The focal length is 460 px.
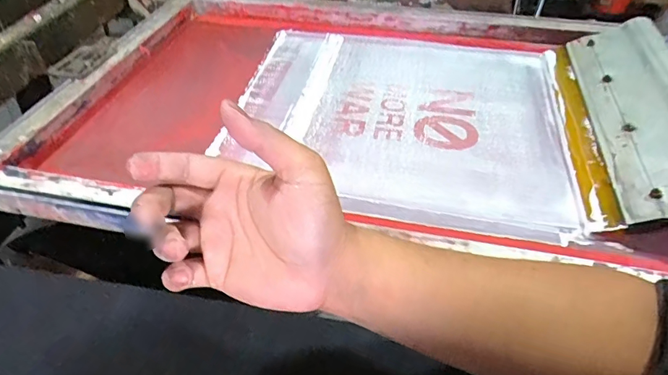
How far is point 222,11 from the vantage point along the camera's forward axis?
74.5 centimetres

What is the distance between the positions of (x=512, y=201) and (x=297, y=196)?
0.902ft

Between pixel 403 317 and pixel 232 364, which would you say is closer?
pixel 403 317

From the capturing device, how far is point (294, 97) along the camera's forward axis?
1.859 feet

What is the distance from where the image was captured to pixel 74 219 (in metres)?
0.395

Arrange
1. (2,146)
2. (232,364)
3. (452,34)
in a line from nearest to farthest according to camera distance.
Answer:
(232,364)
(2,146)
(452,34)

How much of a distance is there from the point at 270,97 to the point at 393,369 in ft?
1.221

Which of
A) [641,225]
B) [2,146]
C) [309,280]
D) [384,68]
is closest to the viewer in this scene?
[309,280]

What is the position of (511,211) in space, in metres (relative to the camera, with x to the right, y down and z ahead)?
(0.161, 0.022, 0.419)

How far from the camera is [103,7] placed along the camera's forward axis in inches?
29.66

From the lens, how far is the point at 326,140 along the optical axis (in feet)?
1.647

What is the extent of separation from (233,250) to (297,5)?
57.5 centimetres

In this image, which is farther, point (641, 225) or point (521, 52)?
point (521, 52)

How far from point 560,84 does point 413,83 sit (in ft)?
0.569

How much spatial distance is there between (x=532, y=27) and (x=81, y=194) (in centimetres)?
59.9

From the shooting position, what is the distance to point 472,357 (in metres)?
0.252

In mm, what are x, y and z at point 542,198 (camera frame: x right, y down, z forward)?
(192, 10, 428)

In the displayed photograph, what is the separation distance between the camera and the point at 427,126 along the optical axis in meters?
0.514

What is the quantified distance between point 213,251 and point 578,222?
32.0cm

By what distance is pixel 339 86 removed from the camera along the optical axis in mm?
581

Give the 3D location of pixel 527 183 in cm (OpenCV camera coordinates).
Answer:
(18.4, -0.4, 44.4)

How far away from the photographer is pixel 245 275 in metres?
0.250

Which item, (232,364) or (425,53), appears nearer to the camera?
(232,364)
